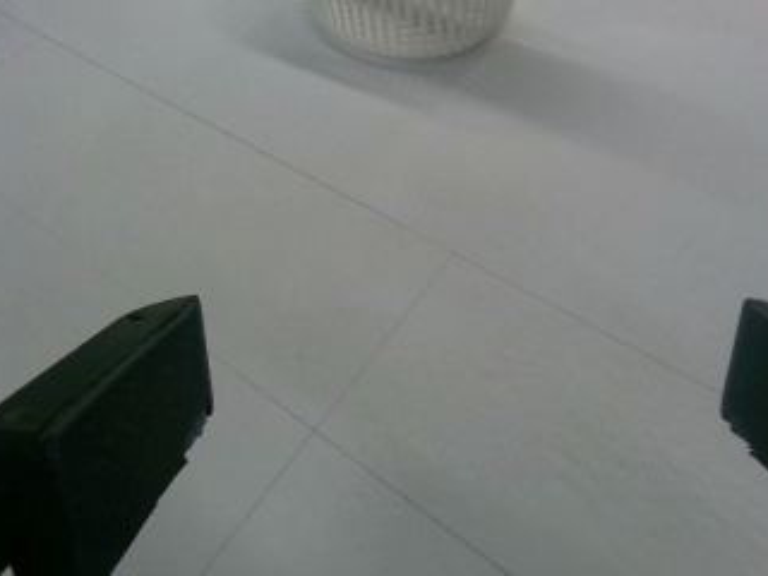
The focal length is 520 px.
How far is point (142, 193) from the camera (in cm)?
25.3
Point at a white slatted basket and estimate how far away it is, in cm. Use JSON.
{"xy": [397, 30], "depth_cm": 27.2}
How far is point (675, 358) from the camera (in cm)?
19.8
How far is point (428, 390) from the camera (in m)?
0.20
